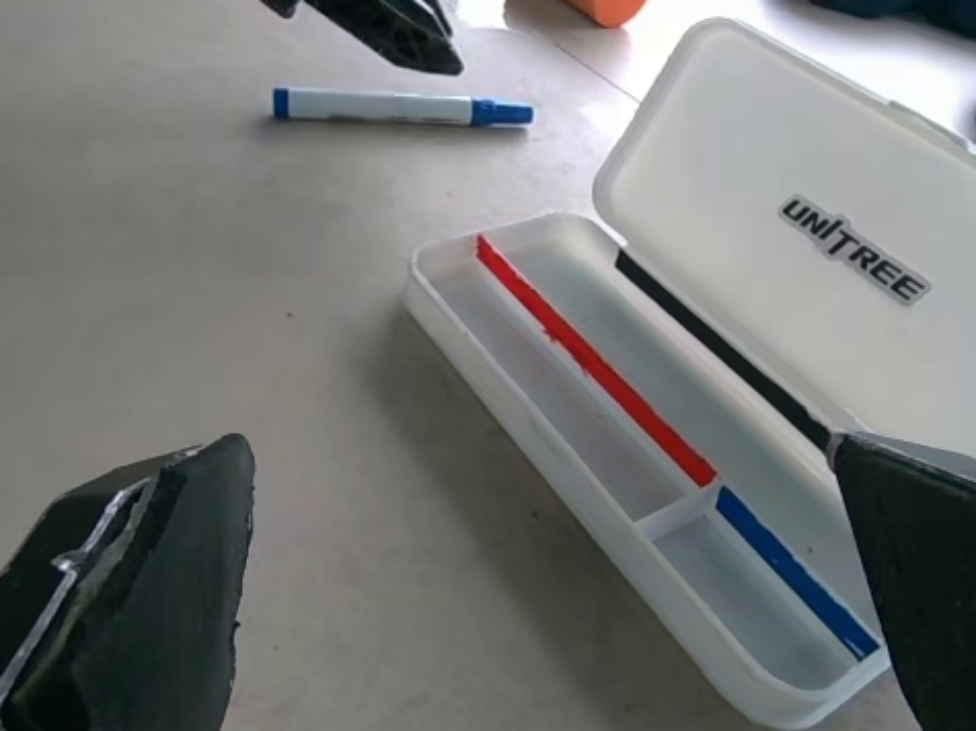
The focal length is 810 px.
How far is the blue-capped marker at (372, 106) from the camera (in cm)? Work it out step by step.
Actual size: about 12.5 cm
Edges: (273, 102), (532, 113)
Size in the image = sqrt((532 - 273)^2 + (113 - 102)^2) = 259 px
Depth = focal length * actual size / size in the image = 810 * 12.5 / 259 = 39.1 cm
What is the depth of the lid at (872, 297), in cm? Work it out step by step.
Actual size: about 8.9 cm
Edges: (809, 407), (964, 141)
Size in the image = sqrt((964 - 809)^2 + (407 - 141)^2) = 308 px
Depth = focal length * actual size / size in the image = 810 * 8.9 / 308 = 23.4 cm
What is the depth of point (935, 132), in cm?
22.9
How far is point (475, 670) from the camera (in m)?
0.197
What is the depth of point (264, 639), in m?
0.198
